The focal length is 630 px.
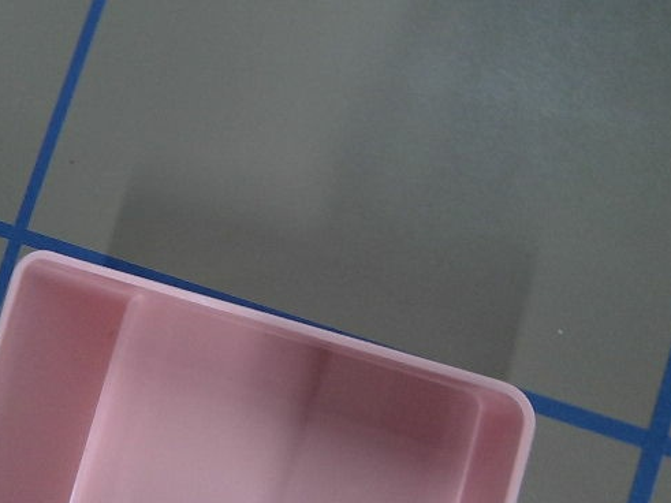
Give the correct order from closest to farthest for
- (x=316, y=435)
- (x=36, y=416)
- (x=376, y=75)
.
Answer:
1. (x=36, y=416)
2. (x=316, y=435)
3. (x=376, y=75)

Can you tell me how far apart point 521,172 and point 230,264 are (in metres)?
0.18

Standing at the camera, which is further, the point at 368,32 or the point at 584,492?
the point at 368,32

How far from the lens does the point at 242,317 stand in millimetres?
291

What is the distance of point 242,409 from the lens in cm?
37.4

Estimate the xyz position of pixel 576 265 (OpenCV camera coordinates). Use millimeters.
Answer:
(134, 8, 362)

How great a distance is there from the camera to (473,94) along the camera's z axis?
38.4cm

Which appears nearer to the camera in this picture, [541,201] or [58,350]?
[58,350]

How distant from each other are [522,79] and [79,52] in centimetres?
29.1

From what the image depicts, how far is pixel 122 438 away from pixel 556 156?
30.9 cm

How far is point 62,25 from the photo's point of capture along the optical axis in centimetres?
43.3

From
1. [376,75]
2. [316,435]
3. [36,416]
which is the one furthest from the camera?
[376,75]

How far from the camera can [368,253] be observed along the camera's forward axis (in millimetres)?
379

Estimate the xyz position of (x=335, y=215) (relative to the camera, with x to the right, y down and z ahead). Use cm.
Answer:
(0.0, -2.2, 38.6)

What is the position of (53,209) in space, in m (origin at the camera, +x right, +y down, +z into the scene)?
(-0.188, -0.028, 0.414)

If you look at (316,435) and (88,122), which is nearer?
(316,435)

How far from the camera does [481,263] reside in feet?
1.21

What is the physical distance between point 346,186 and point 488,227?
87 mm

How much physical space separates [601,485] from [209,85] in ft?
1.08

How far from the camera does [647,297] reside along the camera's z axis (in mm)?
354

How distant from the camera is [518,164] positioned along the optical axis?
0.37 meters

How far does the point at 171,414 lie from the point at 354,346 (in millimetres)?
162

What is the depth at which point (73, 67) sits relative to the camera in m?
0.43
